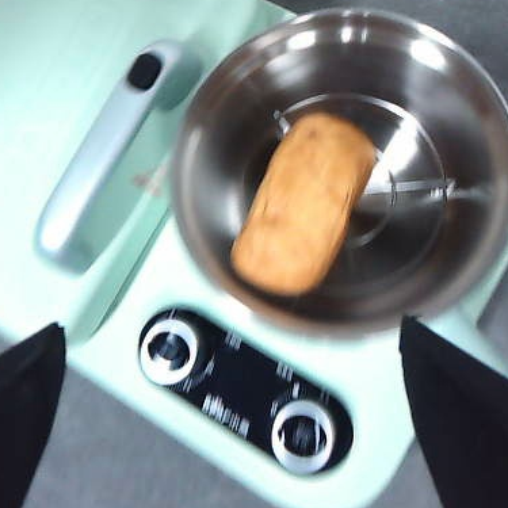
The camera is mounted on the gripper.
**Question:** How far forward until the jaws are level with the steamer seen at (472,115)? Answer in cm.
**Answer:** 14.8 cm

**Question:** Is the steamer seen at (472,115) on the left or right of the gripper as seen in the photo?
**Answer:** Right

